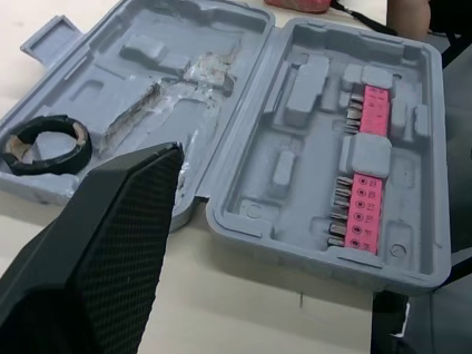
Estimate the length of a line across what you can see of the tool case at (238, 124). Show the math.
Real size ≈ 24.7 cm
Edges: (45, 74), (447, 179)
Size in pixels = √((447 - 45)² + (179 - 74)²) = 415 px
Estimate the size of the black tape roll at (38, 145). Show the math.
Real size ≈ 4.4 cm
Edges: (3, 146), (90, 144)
Size in pixels = √((90 - 3)² + (146 - 144)²) = 87 px
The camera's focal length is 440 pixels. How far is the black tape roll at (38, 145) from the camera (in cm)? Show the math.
Depth = focal length · real size / size in pixels = 440 · 4.4 / 87 = 22.3 cm
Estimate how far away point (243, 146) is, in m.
0.25
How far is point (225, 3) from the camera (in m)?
0.35
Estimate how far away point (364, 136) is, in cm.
25.9
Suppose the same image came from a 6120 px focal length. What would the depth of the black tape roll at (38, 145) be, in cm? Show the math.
Depth = focal length · real size / size in pixels = 6120 · 4.4 / 87 = 309.5 cm
